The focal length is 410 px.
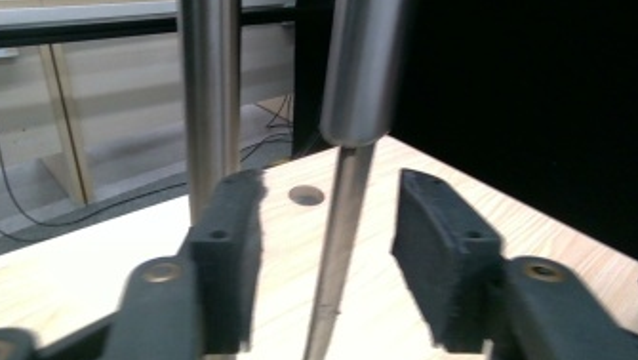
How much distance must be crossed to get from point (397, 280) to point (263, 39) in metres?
1.448

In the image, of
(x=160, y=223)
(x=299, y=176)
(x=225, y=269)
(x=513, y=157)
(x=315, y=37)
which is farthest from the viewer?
(x=315, y=37)

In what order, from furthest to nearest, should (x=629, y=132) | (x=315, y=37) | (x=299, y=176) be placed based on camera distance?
(x=315, y=37) > (x=629, y=132) > (x=299, y=176)

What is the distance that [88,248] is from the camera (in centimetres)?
43.0

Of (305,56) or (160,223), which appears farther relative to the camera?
(305,56)

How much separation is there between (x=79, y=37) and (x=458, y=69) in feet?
3.071

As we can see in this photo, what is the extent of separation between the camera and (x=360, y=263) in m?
0.460

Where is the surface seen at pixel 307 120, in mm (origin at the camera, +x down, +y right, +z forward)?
(-220, -46, 1545)

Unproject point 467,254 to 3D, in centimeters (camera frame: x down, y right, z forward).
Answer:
(1.3, 2.6, 7.5)

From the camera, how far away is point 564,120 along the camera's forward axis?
3.263 feet

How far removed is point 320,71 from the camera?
1424 millimetres

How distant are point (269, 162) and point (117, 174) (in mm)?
683

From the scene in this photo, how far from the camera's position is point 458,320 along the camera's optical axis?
3.13 inches

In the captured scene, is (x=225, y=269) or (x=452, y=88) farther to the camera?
(x=452, y=88)

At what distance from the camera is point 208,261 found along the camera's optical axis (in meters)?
0.074

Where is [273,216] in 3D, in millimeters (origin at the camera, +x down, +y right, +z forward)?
(45, -58, 514)

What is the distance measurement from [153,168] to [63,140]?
446 millimetres

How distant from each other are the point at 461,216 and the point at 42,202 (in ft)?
5.727

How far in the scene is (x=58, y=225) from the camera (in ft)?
4.527

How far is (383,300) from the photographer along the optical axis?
420mm

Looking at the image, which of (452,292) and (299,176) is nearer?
(452,292)

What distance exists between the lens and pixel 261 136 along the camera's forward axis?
2157 millimetres

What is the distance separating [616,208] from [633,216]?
1.33 inches
